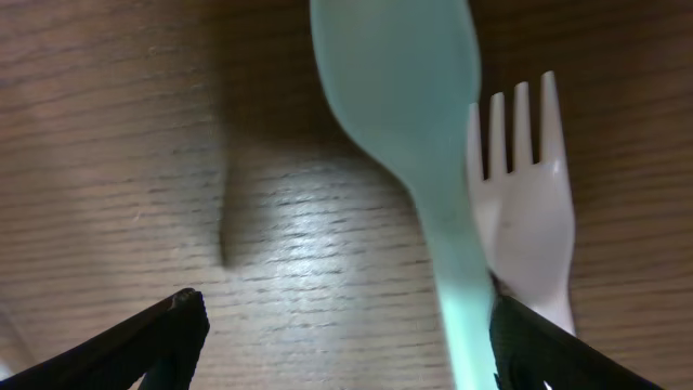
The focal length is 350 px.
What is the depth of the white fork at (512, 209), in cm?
9.0
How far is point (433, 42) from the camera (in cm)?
7.7
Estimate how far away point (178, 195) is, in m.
0.099
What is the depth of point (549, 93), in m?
0.081
